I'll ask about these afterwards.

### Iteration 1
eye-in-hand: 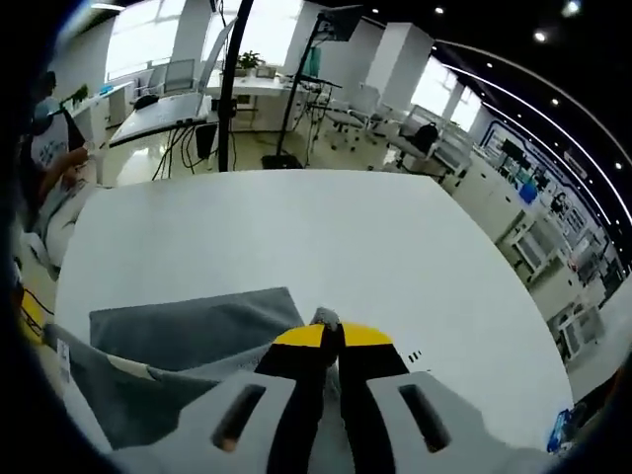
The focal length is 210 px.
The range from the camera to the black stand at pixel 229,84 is 45cm.
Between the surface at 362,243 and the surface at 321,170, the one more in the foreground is the surface at 362,243.

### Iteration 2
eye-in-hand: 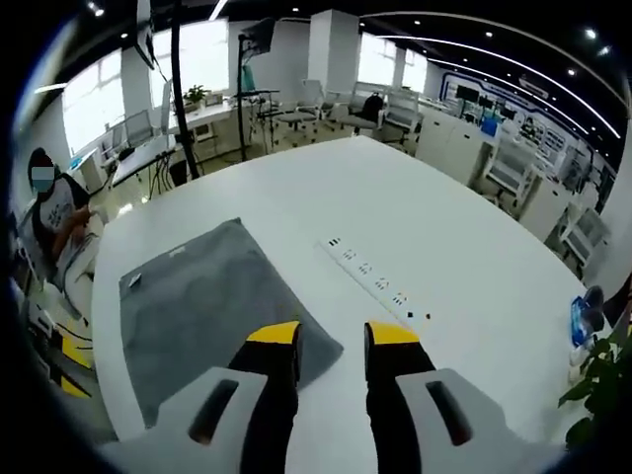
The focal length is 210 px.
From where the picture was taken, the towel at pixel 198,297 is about 30cm away.

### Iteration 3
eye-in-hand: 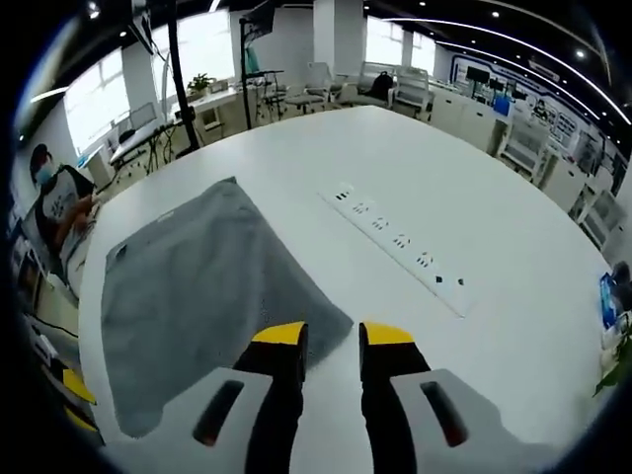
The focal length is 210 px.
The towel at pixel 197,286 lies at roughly 23cm from the camera.
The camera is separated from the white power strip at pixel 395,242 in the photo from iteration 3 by 28cm.
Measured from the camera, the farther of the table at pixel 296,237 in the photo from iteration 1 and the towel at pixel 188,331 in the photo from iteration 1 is the table.
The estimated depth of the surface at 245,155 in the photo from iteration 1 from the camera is 193cm.
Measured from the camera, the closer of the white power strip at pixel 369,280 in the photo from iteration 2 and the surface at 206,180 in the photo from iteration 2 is the white power strip at pixel 369,280 in the photo from iteration 2.
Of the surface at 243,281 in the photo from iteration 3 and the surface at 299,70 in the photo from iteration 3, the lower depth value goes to the surface at 243,281 in the photo from iteration 3.
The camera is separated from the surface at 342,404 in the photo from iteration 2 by 20cm.
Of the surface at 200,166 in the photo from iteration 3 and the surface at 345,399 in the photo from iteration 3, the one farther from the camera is the surface at 200,166 in the photo from iteration 3.
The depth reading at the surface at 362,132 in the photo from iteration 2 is 276cm.
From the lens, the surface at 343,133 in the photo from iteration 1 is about 312cm away.
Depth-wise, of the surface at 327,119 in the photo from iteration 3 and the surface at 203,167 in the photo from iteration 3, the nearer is the surface at 203,167 in the photo from iteration 3.
